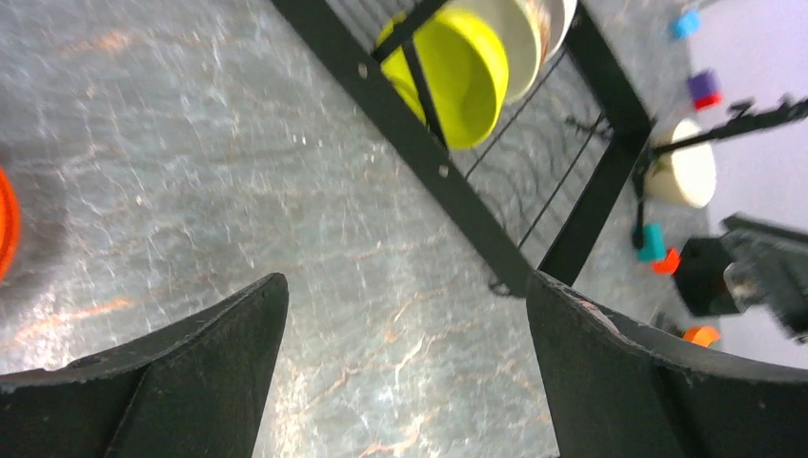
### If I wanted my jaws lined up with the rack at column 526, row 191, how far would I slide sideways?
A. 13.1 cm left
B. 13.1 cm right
B

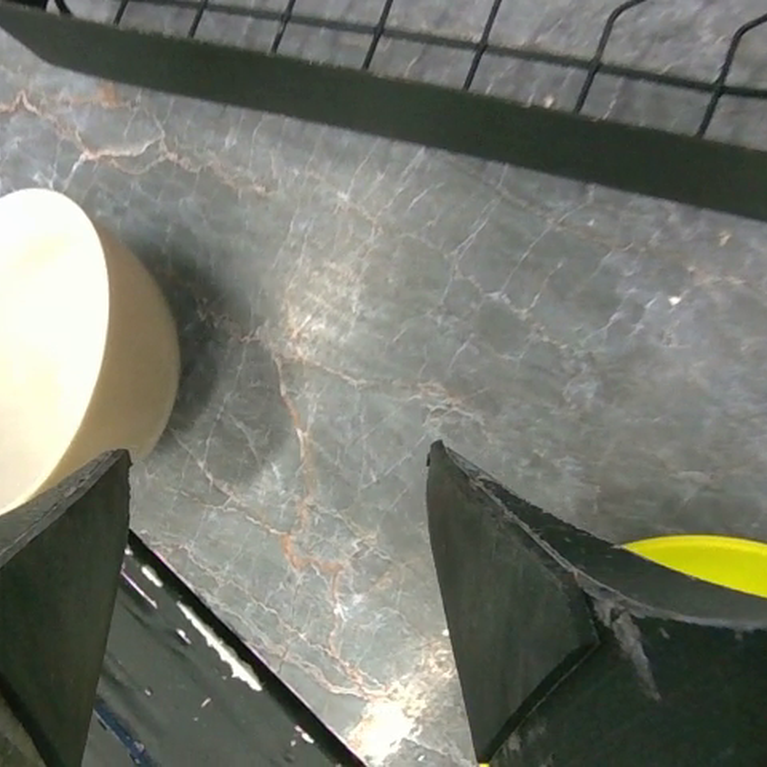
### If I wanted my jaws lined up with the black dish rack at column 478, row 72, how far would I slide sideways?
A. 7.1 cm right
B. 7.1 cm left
A

